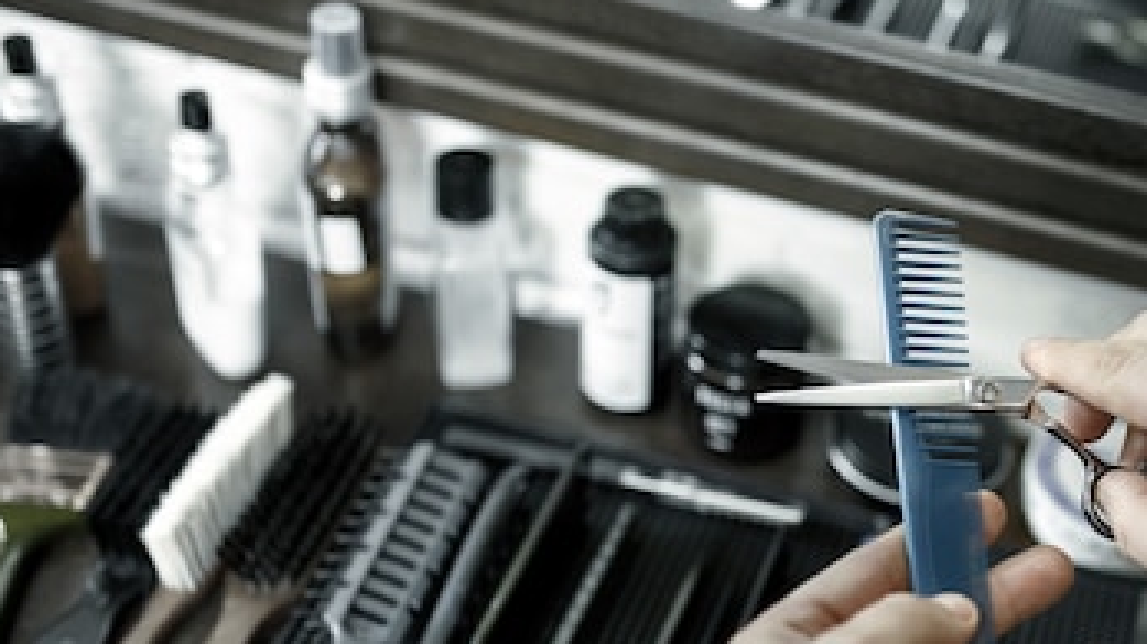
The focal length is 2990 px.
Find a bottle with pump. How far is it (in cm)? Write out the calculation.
Pixel: (345, 189)
Opposite edges: (332, 1), (355, 358)
Size in pixels = sqrt((355 - 332)^2 + (358 - 1)^2) = 358 px
True size ≈ 14.2 cm
Distance from the camera = focal length * true size / size in pixels = 2990 * 14.2 / 358 = 118.6 cm
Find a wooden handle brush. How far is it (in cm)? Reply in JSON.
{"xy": [173, 566], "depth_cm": 112.1}
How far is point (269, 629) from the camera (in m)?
1.132
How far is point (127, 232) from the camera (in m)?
1.292
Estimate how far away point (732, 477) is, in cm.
121.5
